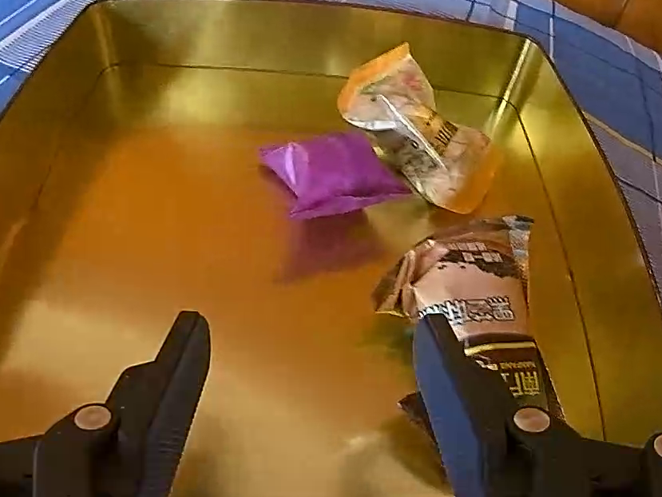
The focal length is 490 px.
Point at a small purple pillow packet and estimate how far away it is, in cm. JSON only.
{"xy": [334, 176], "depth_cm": 20.3}
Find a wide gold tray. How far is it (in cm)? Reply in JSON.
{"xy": [10, 244], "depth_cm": 19.9}
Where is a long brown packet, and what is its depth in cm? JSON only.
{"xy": [481, 292], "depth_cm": 17.2}
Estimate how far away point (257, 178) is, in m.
0.24
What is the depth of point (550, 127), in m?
0.25
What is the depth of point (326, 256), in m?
0.22
